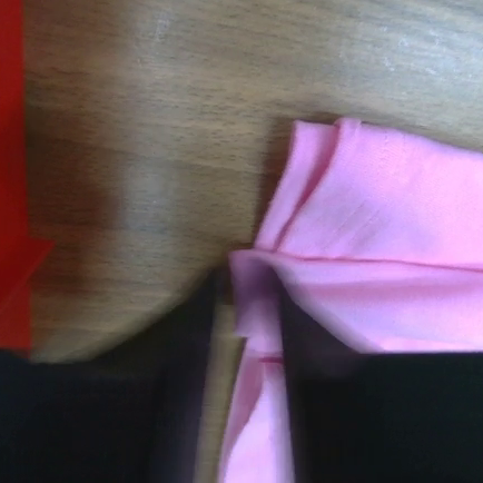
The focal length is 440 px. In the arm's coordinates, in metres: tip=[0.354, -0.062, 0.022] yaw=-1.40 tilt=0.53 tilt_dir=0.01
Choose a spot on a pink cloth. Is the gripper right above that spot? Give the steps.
Pink cloth: at (416, 244)
Where the gripper would land: (243, 274)
Error right in the image: about 0.060 m
Error up in the image: about 0.010 m
Image right, in the arm's axes = (cos(yaw), sin(yaw)) = (cos(-1.40), sin(-1.40)) = (0.170, -0.985)
Image up, in the arm's axes = (-sin(yaw), cos(yaw)) = (0.985, 0.170)
Move = error right * image right + error up * image up = 0.060 * (0.170, -0.985) + 0.010 * (0.985, 0.170) = (0.020, -0.057) m
Goal = tip + move = (0.354, -0.062) + (0.020, -0.057) = (0.374, -0.119) m
Distance to move = sqrt(0.020^2 + (-0.057)^2) = 0.060 m
Lined up (within 0.02 m)? 0.060 >= 0.02, so no
